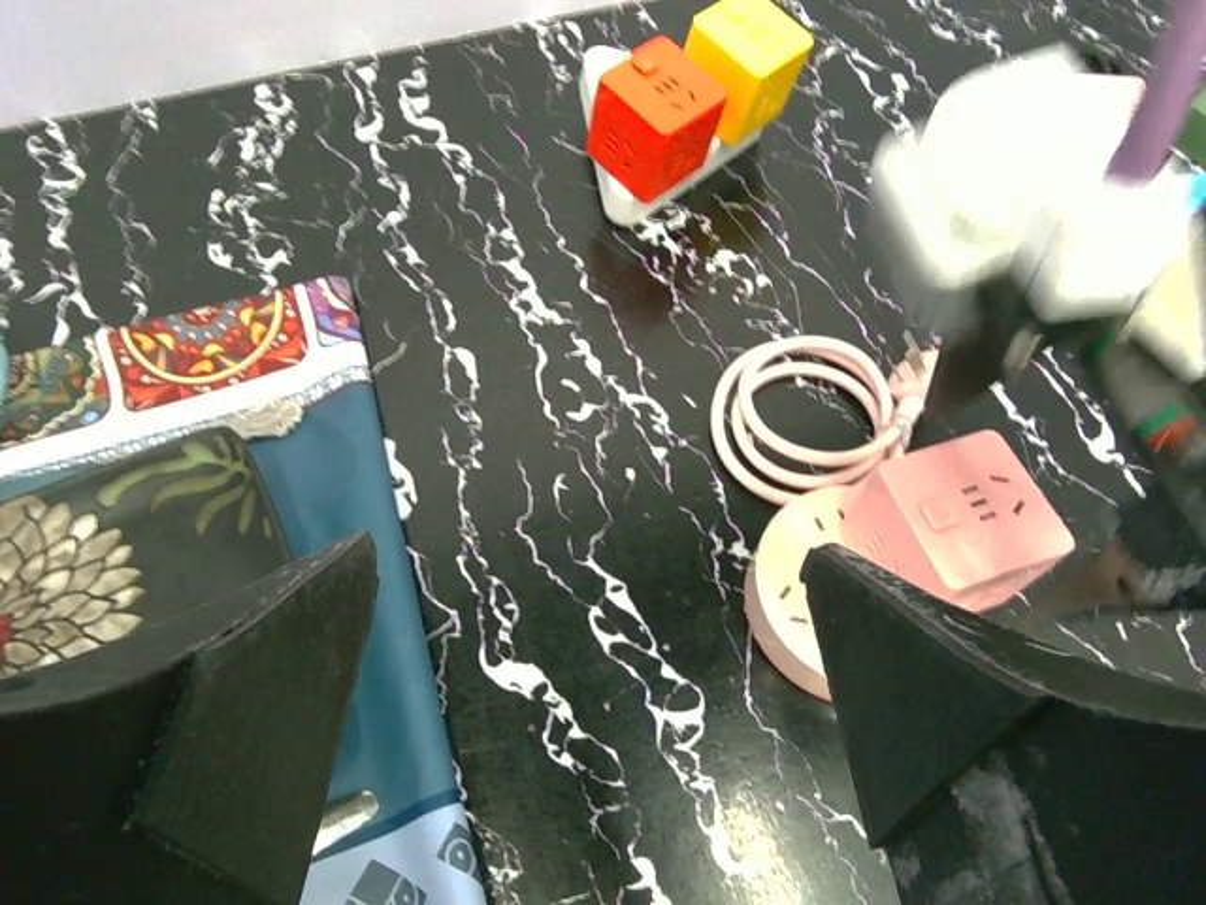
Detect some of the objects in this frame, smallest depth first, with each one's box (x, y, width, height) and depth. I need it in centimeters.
white plastic holder: [871, 45, 318, 291], 14.0 cm
pink cube: [842, 432, 232, 179], 28.6 cm
black floral tray: [0, 428, 290, 249], 35.7 cm
blue patterned cloth: [0, 277, 486, 628], 38.8 cm
coiled pink cord: [710, 336, 223, 169], 39.1 cm
red cube: [586, 36, 141, 168], 41.8 cm
yellow cube: [684, 0, 130, 145], 45.0 cm
white plastic holder: [579, 45, 182, 183], 48.0 cm

